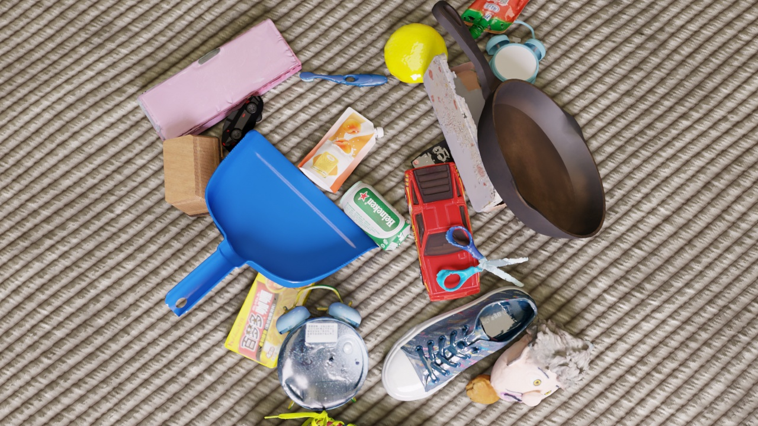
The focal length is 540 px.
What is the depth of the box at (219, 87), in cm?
79.9
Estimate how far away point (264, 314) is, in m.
0.741
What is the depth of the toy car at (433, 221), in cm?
75.5
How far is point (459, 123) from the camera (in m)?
0.708
